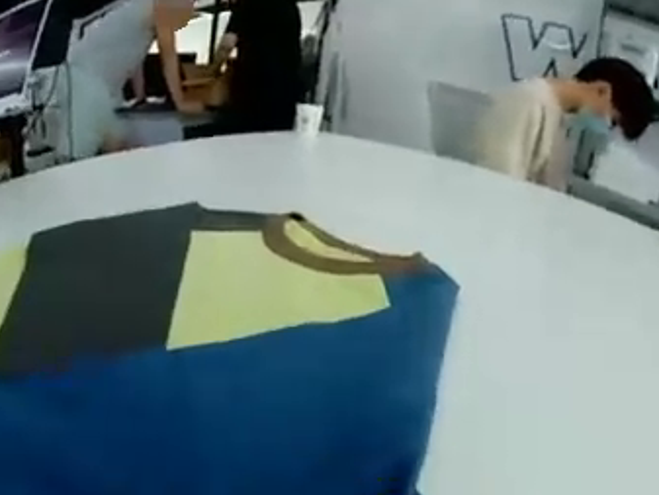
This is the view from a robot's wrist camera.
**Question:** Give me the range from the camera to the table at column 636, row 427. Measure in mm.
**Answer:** approximately 162 millimeters

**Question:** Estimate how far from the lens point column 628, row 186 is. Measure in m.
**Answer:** approximately 1.700 meters

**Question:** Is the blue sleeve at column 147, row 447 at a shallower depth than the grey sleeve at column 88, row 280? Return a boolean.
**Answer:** true

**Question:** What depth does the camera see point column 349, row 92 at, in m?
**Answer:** approximately 2.645 meters

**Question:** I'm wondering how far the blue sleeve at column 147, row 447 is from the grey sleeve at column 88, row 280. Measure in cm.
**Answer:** approximately 15.4 centimeters

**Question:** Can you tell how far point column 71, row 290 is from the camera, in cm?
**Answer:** approximately 23.0 centimeters

